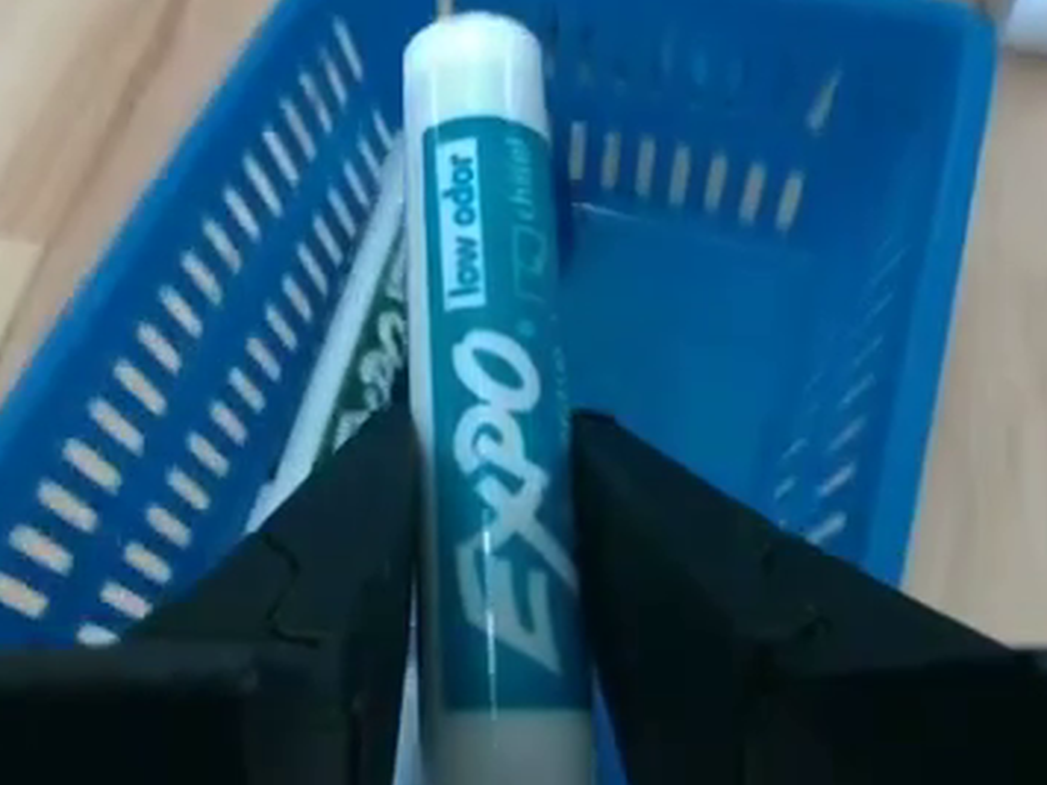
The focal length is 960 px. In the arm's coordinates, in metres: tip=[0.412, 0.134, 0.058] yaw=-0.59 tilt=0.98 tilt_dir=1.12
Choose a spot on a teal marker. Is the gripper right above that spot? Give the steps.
Teal marker: pixel (504, 698)
Spot straight below the gripper: (497, 460)
Offset right in the image ≈ 0.000 m
Offset up in the image ≈ -0.029 m
Image right, in the arm's axes = (cos(yaw), sin(yaw)) = (cos(-0.59), sin(-0.59)) = (0.831, -0.556)
Image up, in the arm's axes = (-sin(yaw), cos(yaw)) = (0.556, 0.831)
Move = offset right * image right + offset up * image up = 0.000 * (0.831, -0.556) + (-0.029) * (0.556, 0.831) = (-0.016, -0.024) m
New position = tip + move = (0.412, 0.134) + (-0.016, -0.024) = (0.396, 0.110) m
Length of the move = sqrt((-0.016)^2 + (-0.024)^2) = 0.029 m
Lined up (within 0.02 m)? 0.029 >= 0.02, so no
